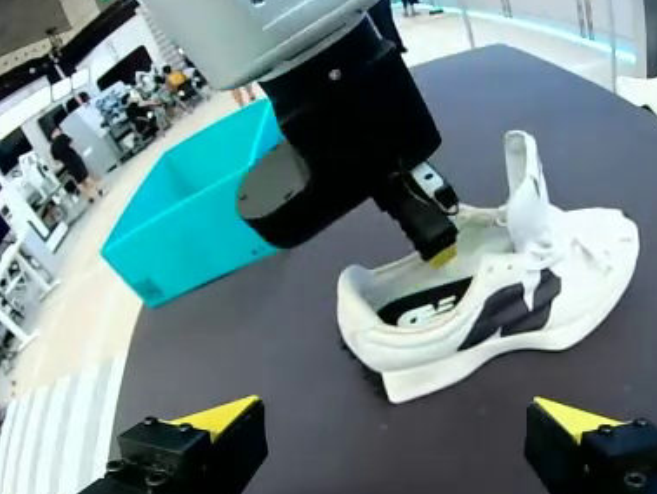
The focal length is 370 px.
The z-distance from the camera to the shoe seen at (489, 301) is 0.238 metres.
Along the camera's viewing axis, the surface at (190, 206) is 0.471 metres out.
Looking at the surface at (351, 282) and the surface at (132, 390), what sits nearer the lens is the surface at (351, 282).
The shoe seen at (489, 301) lies at a distance from the surface at (132, 390) of about 0.495 metres.
